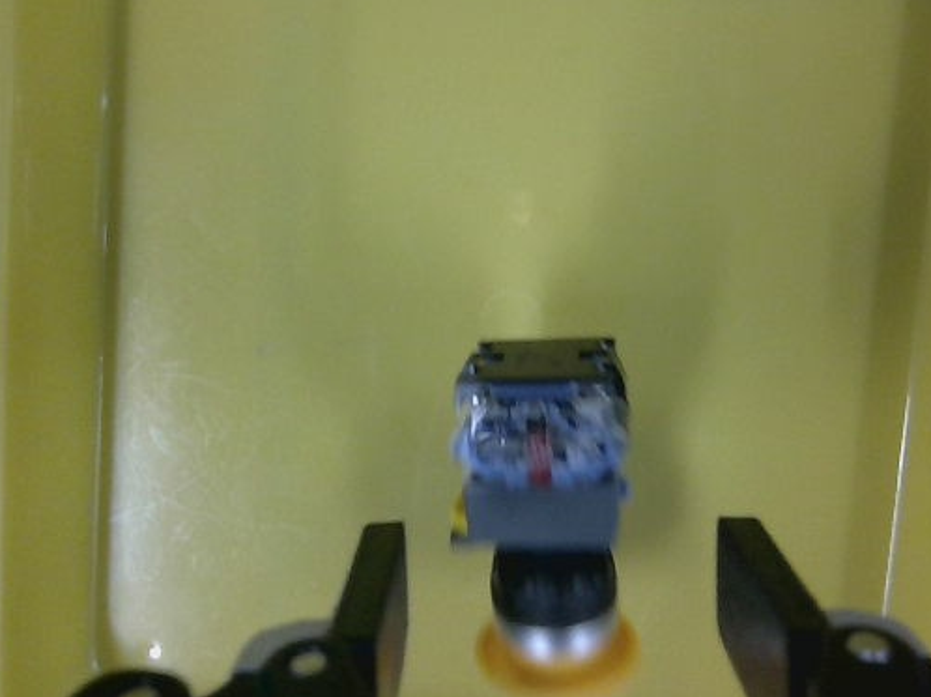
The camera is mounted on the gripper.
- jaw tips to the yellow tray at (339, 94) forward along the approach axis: 3.0 inches
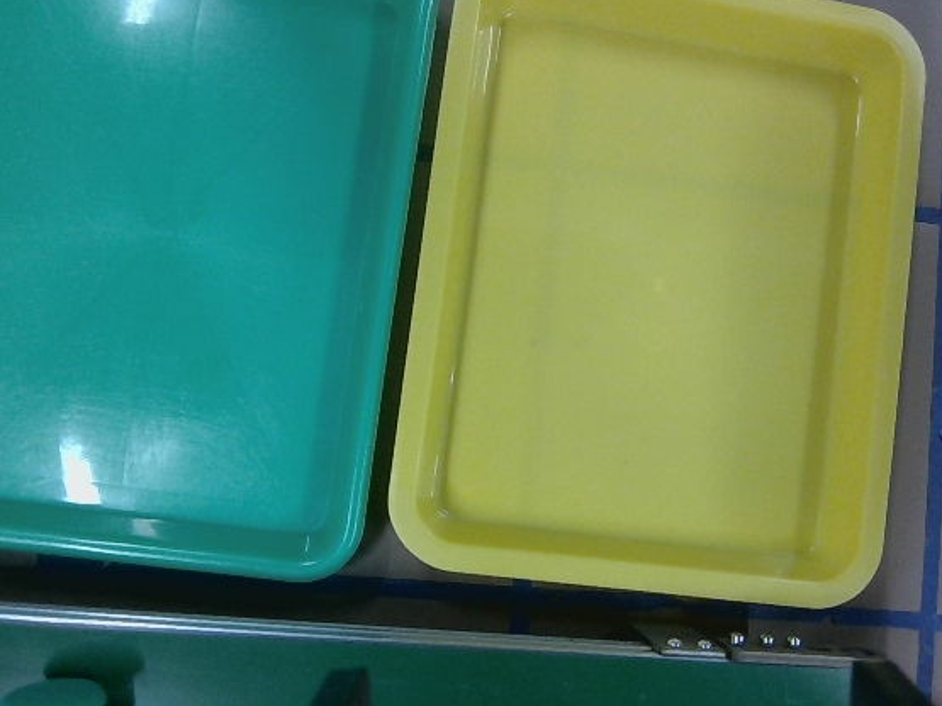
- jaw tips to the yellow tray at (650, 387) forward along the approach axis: 11.3 inches
